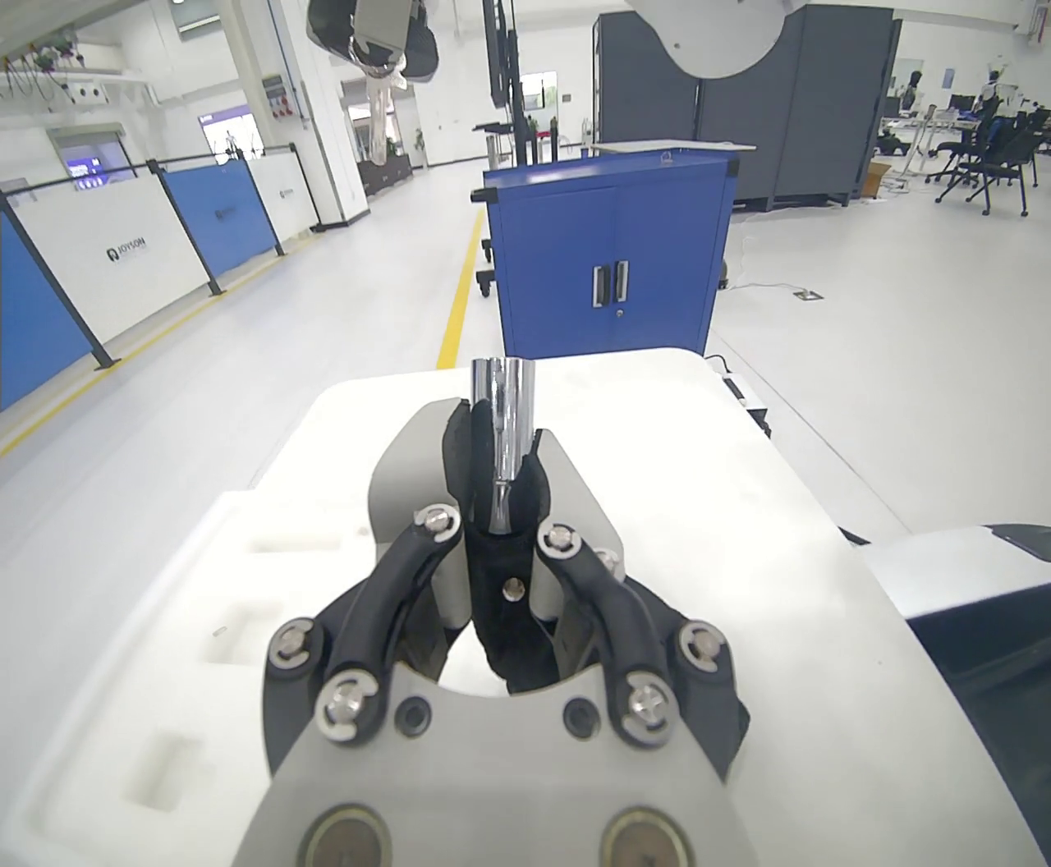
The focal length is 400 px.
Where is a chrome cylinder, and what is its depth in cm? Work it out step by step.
Pixel: (502, 383)
Edges: (502, 358), (502, 534)
Span in pixels = 534 - 358 = 176 px
True span ≈ 5.0 cm
Distance from the camera = focal length * true span / span in pixels = 400 * 5.0 / 176 = 11.4 cm
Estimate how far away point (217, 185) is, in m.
3.794
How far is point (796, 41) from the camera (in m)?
2.815
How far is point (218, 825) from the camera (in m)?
0.191
